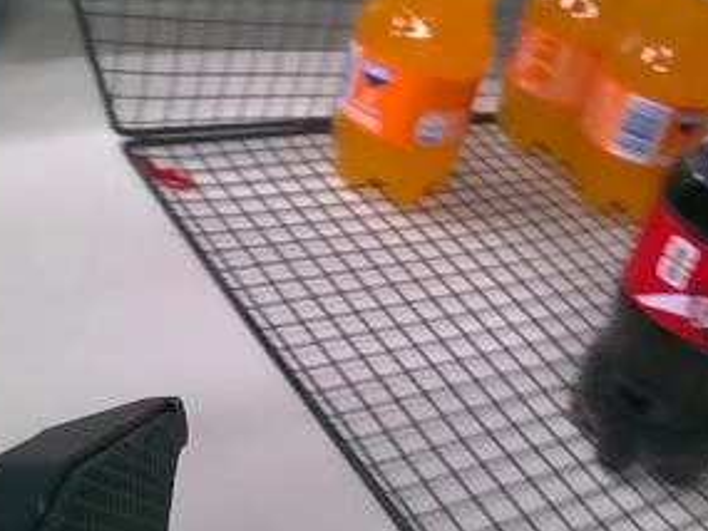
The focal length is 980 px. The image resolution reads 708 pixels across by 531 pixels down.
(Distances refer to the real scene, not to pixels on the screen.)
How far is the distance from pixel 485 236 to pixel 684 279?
0.164 meters

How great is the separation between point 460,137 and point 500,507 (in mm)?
196

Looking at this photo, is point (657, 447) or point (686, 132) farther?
point (686, 132)

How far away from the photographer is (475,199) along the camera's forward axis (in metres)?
0.493

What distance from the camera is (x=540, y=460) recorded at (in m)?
0.348

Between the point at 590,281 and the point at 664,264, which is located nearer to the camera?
the point at 664,264

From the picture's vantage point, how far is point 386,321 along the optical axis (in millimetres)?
395

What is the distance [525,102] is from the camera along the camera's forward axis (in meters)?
0.536

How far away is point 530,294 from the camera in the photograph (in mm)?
435

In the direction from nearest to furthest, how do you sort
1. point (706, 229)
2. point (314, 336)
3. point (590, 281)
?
point (706, 229) → point (314, 336) → point (590, 281)

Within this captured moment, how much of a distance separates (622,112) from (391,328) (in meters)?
0.171

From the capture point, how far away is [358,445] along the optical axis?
33.4 cm

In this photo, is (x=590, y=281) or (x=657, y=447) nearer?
(x=657, y=447)

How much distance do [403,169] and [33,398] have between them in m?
0.205

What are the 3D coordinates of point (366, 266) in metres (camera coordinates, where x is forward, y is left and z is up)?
(0.424, -0.006, -0.001)

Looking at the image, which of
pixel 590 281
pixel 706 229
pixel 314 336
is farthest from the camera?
pixel 590 281

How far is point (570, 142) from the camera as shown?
21.08 inches

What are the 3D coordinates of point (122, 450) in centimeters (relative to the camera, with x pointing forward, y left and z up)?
(8.4, 2.0, -1.6)

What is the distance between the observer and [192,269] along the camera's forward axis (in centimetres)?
39.5

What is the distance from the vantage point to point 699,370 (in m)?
0.318

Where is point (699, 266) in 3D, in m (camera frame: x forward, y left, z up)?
(0.305, -0.110, 0.000)

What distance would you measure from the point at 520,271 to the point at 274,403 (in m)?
0.155

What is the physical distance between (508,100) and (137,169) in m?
0.211
